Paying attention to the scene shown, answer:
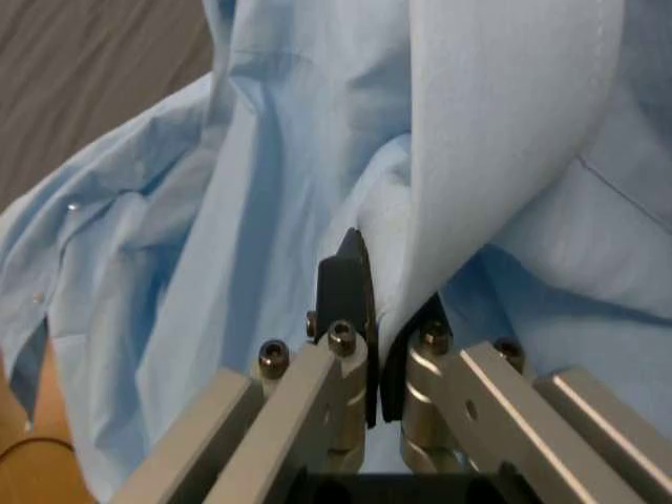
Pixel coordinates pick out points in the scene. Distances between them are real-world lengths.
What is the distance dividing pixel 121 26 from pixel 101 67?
0.192 ft

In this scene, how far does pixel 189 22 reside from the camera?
451 mm

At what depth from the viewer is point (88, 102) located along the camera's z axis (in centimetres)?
42.6

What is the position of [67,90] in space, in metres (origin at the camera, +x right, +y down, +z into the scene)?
(-0.347, -0.158, 0.440)

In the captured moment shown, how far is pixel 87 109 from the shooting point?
0.421m

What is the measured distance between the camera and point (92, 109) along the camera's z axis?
41.9cm

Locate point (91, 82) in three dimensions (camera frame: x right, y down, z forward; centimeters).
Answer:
(-31.4, -16.6, 43.8)

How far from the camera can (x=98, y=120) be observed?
0.412 metres

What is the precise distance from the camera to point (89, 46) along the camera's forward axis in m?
0.464

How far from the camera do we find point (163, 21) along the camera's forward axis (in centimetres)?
45.9

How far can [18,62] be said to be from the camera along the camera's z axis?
0.477m

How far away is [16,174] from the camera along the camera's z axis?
0.402 m

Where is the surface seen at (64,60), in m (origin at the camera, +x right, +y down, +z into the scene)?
(-0.370, -0.198, 0.463)
